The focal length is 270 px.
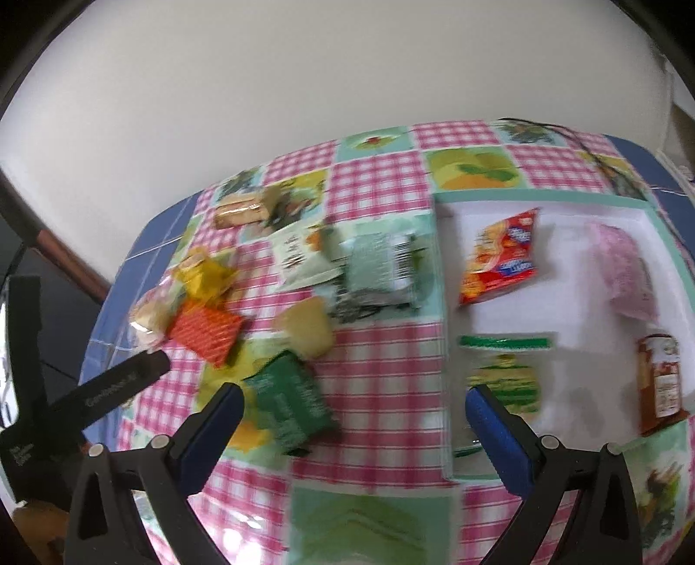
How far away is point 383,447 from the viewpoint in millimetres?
162

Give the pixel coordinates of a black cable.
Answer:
(578, 139)

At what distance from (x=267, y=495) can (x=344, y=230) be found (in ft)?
0.841

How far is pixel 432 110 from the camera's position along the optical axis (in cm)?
32.8

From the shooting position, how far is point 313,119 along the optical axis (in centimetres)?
36.1

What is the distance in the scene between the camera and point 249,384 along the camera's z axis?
18.9 cm

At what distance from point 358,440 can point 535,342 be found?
5.42 inches

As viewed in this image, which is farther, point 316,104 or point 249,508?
point 316,104

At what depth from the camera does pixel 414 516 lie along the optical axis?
13.0 centimetres

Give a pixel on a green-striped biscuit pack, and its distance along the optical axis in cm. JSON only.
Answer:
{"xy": [506, 376], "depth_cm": 13.9}

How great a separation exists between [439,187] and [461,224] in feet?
0.204

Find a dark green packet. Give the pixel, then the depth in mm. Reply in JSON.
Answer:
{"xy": [291, 402], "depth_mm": 170}

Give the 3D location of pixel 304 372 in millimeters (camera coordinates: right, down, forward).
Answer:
(-35, 48, 188)

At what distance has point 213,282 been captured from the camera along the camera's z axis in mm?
256

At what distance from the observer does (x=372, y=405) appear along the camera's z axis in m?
0.180

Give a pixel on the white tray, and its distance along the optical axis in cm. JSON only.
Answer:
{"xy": [443, 330], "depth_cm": 16.1}

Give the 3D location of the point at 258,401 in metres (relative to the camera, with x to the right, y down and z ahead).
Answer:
(-0.069, 0.070, 0.178)

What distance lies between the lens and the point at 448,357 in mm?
174

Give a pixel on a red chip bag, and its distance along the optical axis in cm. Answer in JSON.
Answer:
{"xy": [500, 257], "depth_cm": 15.1}

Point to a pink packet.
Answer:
(623, 274)

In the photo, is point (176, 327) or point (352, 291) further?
point (176, 327)

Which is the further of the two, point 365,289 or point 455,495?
point 365,289

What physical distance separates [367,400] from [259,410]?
78 millimetres
